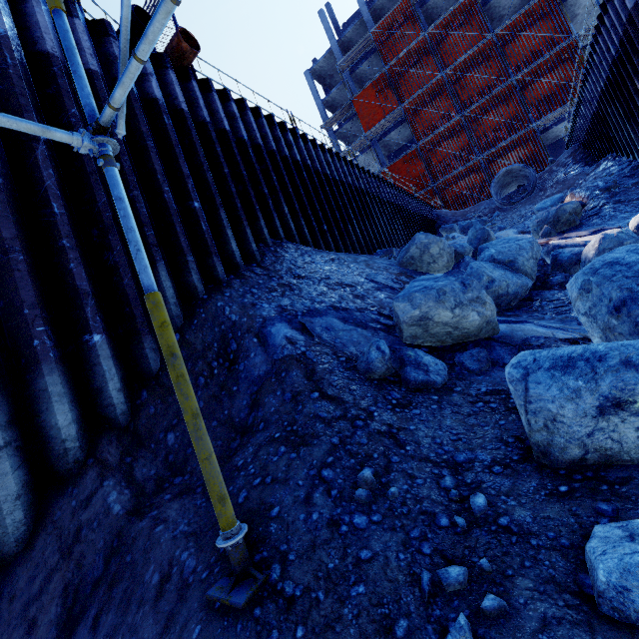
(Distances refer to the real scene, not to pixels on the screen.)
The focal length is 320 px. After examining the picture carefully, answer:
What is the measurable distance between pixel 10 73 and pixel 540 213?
12.9m

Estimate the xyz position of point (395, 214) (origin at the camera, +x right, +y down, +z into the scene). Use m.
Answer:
(3.45, -4.76, 14.45)

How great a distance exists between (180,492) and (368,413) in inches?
70.4

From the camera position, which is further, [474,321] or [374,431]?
[474,321]

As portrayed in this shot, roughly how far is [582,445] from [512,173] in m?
21.4

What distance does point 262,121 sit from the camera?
26.3ft

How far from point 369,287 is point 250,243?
2.44 metres

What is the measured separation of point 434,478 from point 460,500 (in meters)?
0.21

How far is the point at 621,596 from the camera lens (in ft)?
3.53

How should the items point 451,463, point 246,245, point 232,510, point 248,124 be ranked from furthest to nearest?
1. point 248,124
2. point 246,245
3. point 451,463
4. point 232,510

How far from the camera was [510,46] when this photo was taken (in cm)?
2658

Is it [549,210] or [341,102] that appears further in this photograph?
[341,102]

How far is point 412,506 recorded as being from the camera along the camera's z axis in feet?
6.13

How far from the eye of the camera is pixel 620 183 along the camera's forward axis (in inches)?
416

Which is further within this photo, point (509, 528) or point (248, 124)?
point (248, 124)

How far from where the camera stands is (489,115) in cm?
2577

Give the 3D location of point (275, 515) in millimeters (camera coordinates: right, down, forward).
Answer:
(-285, 1258, 2049)

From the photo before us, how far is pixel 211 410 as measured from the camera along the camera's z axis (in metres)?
3.54

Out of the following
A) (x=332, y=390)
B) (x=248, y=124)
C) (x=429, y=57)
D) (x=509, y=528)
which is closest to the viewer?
(x=509, y=528)

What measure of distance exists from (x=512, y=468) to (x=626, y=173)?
14.1 meters

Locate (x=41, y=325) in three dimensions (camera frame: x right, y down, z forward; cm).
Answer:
(-281, 7, 323)

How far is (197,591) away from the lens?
1862 mm

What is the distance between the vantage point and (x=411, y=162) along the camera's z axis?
29609 mm
